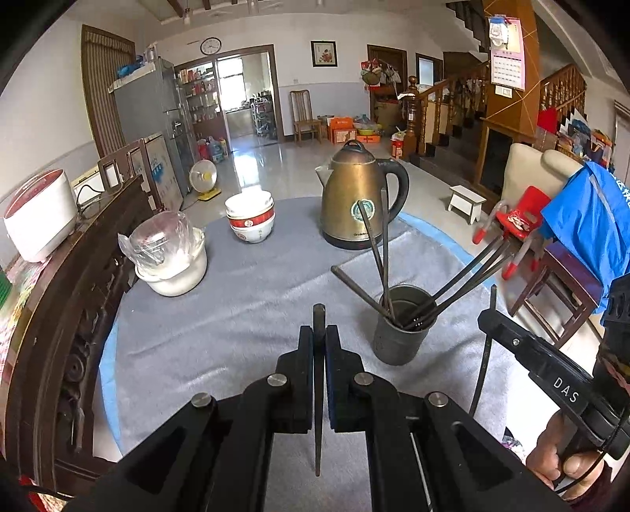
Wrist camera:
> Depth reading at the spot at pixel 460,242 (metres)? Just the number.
1.50
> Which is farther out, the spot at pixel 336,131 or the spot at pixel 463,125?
spot at pixel 336,131
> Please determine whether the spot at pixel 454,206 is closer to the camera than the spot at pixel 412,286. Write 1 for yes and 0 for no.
0
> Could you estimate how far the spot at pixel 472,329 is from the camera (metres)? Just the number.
0.36
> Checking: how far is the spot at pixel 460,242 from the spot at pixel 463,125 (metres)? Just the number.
2.39
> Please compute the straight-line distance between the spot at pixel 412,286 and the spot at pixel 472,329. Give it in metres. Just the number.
0.17
